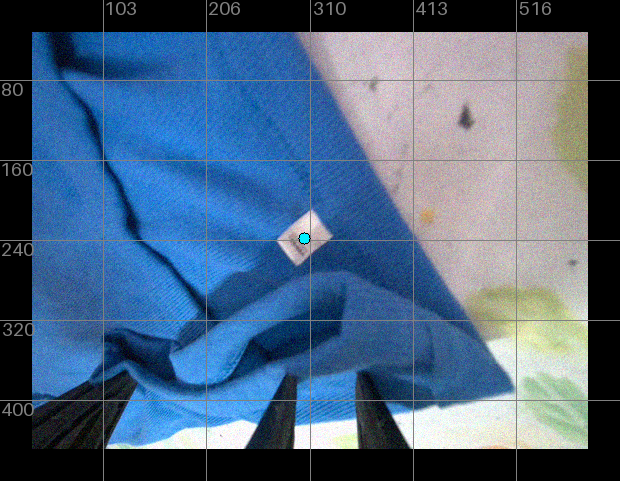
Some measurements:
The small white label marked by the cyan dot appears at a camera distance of 82 millimeters.
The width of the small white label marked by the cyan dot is 12 millimeters.
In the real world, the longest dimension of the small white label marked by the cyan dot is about 18 millimeters.
